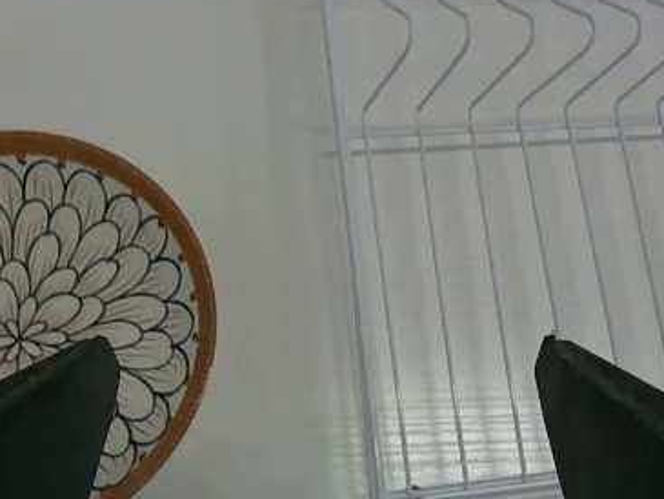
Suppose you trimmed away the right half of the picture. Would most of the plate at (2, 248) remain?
Yes
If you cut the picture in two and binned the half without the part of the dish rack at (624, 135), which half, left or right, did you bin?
Left
